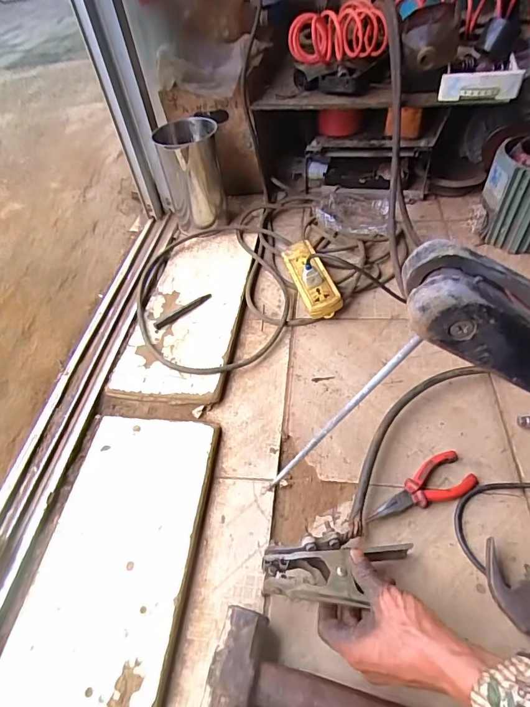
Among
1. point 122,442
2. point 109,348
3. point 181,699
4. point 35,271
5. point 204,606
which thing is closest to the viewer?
point 181,699

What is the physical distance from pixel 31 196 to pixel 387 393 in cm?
93.9

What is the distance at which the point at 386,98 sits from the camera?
76.2 cm

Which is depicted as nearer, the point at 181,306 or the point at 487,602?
the point at 487,602

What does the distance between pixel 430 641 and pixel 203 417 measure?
385 mm

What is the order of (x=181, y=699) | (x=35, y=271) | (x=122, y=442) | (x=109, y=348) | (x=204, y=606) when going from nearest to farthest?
(x=181, y=699)
(x=204, y=606)
(x=122, y=442)
(x=109, y=348)
(x=35, y=271)

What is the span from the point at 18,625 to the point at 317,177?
102.5 centimetres

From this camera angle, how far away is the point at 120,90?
773 millimetres

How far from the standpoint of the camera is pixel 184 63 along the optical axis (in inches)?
34.01

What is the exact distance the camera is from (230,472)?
0.545m

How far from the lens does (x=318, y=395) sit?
0.602 meters

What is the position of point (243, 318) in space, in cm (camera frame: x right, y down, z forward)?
(-3.9, -6.2, 73.1)

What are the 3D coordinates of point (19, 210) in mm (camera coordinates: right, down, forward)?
(-570, -332, 941)

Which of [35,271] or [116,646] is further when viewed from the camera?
[35,271]

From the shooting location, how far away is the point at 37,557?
485mm

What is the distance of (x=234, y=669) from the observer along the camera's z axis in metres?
0.372

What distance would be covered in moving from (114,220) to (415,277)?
92.2cm

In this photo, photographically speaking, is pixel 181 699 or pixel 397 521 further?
pixel 397 521

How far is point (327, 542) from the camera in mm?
429

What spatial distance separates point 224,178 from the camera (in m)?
0.959

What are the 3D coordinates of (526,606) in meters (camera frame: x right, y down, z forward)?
(0.255, 0.247, 0.395)

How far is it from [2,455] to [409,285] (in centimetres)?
62.8

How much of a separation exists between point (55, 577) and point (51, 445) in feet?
0.577
